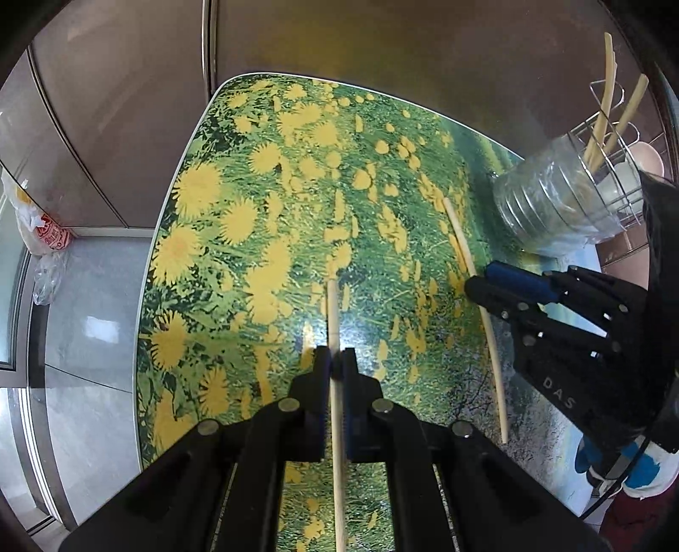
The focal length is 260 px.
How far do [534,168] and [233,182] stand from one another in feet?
0.708

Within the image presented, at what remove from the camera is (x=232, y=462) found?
6.6cm

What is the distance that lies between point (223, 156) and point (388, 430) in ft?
0.582

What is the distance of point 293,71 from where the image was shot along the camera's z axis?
0.185 m

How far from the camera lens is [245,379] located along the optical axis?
0.386 feet

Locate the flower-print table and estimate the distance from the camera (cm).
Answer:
[238, 221], 13.8 cm

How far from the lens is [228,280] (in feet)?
0.421

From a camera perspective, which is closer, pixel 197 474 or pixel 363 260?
pixel 197 474

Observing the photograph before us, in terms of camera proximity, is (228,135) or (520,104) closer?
(228,135)

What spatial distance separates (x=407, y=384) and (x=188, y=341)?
0.397 feet

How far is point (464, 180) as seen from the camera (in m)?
0.200

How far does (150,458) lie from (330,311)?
5.26 inches

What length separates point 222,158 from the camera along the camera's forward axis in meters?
0.146

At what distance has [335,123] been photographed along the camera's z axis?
0.178 m

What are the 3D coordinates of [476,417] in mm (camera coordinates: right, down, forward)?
(96, 89, 143)

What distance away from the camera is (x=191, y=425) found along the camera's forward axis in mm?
103

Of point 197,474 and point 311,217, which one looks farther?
point 311,217

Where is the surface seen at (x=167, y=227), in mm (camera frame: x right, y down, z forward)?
(-98, -34, 126)

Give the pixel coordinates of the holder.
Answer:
(556, 204)

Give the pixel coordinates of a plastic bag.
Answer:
(43, 229)
